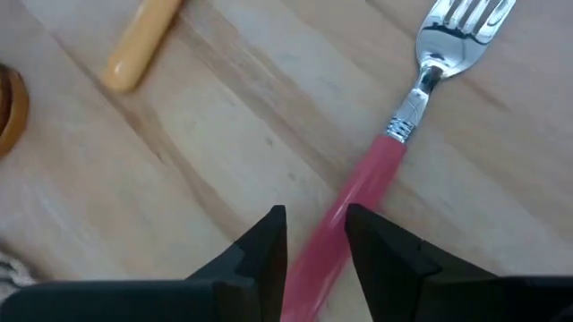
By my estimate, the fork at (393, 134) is 110 mm from the camera.
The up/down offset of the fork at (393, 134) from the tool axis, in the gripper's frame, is 28 mm up.
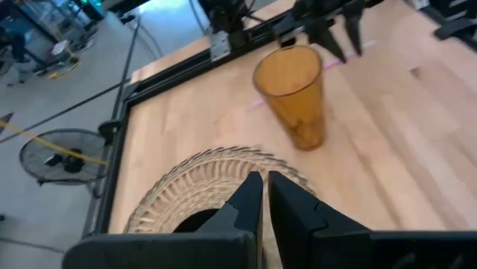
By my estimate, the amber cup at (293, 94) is 291 mm from the camera.
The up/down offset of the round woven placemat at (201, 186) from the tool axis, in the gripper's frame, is 183 mm down.
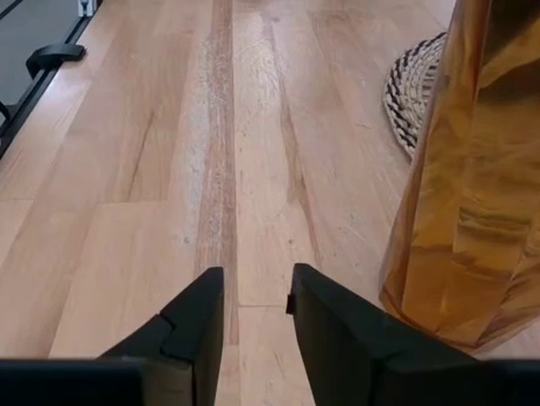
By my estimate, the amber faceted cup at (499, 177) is 119 mm from the camera.
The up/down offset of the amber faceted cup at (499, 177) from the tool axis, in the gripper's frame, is 25 mm up.
